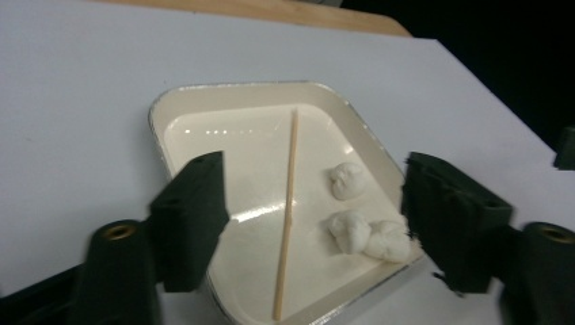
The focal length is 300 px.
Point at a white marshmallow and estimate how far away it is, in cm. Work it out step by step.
Position in the image: (346, 175)
Edge pixels: (345, 162), (351, 198)
Apparent span = sqrt((351 - 345)**2 + (198 - 162)**2) = 36 px
Real span ~ 2.4 cm
Distance = focal length * real span / apparent span = 300 * 2.4 / 36 = 20.0 cm
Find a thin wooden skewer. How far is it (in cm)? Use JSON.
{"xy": [280, 280], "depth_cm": 15.0}
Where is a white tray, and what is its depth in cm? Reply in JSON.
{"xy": [228, 118], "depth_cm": 20.3}
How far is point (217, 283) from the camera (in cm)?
13.3
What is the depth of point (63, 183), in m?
0.141
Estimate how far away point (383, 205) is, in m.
0.208
